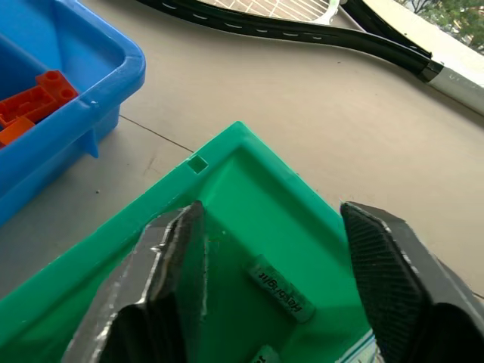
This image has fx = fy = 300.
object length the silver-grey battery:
44 millimetres
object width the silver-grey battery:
13 millimetres
